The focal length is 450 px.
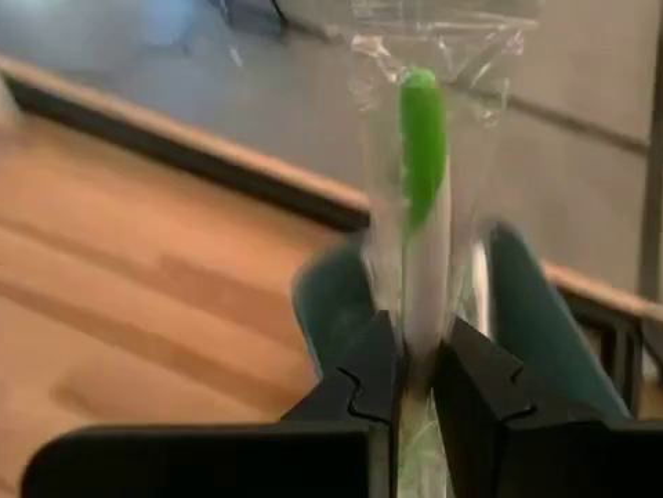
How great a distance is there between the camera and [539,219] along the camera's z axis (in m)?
1.466

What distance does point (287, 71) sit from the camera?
170.7 cm

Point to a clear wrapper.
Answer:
(420,152)

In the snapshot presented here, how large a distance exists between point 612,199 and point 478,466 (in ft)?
5.853

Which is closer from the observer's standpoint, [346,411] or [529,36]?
[346,411]

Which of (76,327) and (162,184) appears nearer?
(76,327)

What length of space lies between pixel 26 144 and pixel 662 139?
2112mm

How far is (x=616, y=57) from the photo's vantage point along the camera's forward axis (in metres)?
1.958

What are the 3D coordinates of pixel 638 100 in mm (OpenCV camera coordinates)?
(1340, -650, 1812)

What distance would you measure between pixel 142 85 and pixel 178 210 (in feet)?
4.887

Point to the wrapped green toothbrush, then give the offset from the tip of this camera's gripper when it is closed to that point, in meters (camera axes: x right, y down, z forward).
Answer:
[413,325], offset (-0.006, -0.004, -0.024)

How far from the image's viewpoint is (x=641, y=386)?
0.284 m

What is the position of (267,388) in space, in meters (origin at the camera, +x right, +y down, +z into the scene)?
(-0.041, 0.090, 0.296)

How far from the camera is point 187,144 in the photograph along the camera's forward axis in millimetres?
377

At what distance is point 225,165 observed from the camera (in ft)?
1.223

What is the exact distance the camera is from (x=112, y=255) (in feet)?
1.118

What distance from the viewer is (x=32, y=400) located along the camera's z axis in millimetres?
290

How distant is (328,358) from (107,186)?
0.783 ft

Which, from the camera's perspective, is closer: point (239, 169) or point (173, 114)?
point (239, 169)
